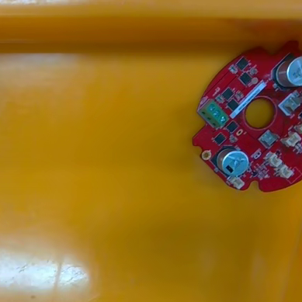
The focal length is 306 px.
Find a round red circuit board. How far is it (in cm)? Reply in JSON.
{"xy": [258, 122], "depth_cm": 19.7}
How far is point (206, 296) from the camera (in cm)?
25.8
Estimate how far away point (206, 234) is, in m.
0.235
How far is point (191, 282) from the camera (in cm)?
25.2
